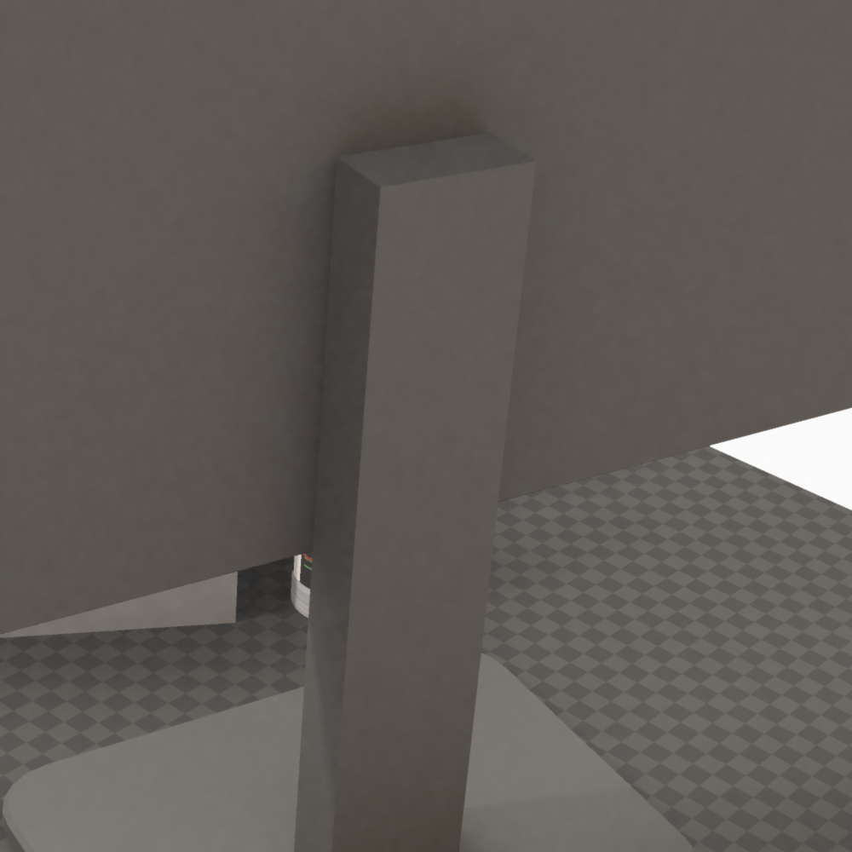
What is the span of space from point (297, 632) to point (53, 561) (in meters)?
0.27

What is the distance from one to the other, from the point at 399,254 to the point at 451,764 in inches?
8.18

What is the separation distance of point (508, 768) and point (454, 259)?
0.25 m

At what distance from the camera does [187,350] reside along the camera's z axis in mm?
618

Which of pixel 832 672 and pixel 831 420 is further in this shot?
pixel 831 420

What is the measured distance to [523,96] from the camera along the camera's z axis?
0.64 meters

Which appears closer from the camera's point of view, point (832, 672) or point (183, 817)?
point (183, 817)

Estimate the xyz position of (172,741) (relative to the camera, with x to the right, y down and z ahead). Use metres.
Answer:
(-0.098, 0.122, 0.797)

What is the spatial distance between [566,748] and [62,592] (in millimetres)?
256

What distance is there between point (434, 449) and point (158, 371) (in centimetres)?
9.4

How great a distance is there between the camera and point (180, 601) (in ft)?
2.87

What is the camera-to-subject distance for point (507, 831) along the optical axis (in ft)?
2.51

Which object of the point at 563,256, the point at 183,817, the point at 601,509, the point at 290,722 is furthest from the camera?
the point at 601,509

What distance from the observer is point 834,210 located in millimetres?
746

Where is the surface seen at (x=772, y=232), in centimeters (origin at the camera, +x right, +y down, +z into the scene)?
(12.3, -6.9, 73.4)

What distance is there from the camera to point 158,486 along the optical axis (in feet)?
2.09

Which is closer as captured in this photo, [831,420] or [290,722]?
[290,722]

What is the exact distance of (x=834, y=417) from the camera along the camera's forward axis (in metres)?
2.41

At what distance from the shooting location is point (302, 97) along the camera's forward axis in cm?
60.0

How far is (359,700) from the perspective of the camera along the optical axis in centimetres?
68.9

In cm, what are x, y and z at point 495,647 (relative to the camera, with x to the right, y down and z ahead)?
(3.0, 9.5, 88.7)

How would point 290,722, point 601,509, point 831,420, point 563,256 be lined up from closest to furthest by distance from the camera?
point 563,256 → point 290,722 → point 601,509 → point 831,420

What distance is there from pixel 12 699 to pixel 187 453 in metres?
0.24
